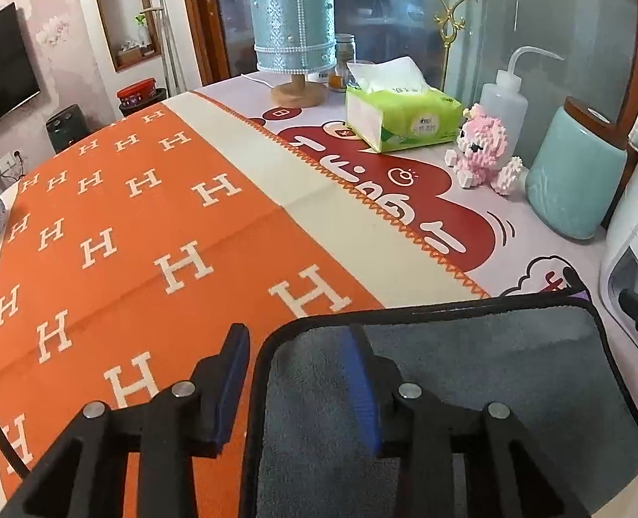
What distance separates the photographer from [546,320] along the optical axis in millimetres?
193

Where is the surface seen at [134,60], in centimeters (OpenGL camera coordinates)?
(-101.2, 113.4, -121.2)

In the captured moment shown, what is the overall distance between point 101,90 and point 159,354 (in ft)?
6.035

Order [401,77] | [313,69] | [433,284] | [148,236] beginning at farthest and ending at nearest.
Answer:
[313,69], [401,77], [148,236], [433,284]

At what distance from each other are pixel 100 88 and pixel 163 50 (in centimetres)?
43.1

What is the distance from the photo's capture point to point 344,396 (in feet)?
0.543

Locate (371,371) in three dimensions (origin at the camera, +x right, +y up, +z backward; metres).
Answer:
(0.017, -0.036, -0.092)

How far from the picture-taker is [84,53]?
1004 millimetres

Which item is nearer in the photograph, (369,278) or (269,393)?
(269,393)

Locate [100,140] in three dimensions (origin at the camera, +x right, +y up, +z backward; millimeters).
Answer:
(-430, 238, -458)

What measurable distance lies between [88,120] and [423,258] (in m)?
1.933

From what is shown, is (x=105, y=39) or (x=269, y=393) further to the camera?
(x=105, y=39)

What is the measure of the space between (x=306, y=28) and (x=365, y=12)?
0.221 meters

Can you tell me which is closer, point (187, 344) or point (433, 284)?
point (187, 344)

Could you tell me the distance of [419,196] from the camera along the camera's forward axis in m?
0.308

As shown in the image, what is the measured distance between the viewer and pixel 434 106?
336 millimetres

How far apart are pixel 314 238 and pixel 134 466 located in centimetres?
23.2

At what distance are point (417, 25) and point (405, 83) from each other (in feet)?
0.650

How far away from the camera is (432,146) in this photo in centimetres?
38.0

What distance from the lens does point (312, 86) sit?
1.564ft

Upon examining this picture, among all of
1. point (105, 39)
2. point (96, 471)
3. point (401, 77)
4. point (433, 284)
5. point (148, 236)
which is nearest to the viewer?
point (96, 471)

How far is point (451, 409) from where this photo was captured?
0.076m

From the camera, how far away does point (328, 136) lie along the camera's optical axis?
393mm
